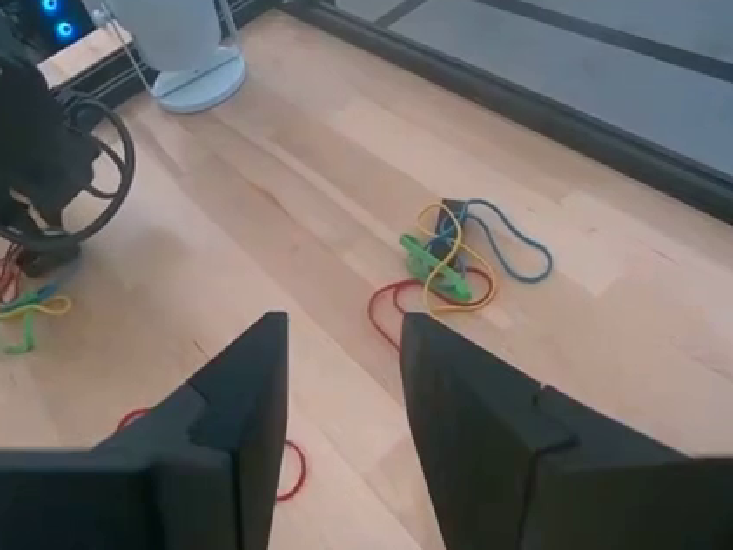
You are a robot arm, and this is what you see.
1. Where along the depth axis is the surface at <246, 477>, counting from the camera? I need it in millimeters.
62 millimeters, roughly.
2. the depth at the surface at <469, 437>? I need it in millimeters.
Looks like 80 millimeters.
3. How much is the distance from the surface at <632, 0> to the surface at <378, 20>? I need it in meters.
Somewhere around 0.877 meters.
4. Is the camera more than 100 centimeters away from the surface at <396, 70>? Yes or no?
No
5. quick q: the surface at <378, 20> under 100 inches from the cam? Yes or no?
Yes
